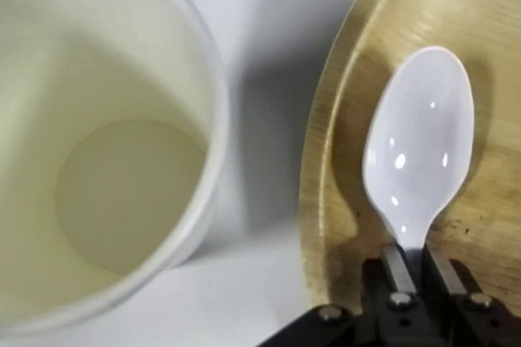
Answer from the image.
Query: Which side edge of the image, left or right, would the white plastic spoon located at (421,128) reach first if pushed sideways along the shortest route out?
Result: Right.
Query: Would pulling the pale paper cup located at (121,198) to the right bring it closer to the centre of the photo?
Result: Yes.
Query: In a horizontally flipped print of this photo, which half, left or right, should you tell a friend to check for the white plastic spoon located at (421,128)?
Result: Left.
